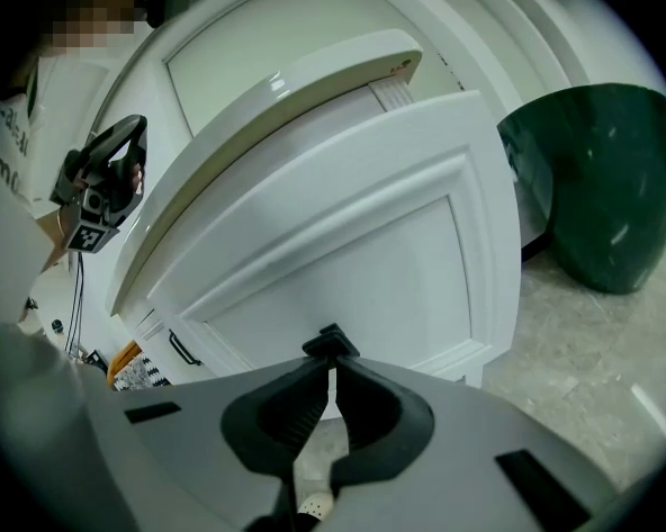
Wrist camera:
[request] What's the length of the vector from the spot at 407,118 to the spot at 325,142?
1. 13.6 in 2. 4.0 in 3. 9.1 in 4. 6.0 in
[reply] 2
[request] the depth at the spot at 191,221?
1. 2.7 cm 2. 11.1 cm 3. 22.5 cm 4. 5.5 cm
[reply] 3
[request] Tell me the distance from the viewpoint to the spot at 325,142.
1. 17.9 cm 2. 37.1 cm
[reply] 1
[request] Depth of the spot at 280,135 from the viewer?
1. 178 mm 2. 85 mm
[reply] 1
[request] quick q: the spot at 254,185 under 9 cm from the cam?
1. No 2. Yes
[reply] 1
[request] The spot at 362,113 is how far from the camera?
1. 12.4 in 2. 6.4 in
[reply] 2
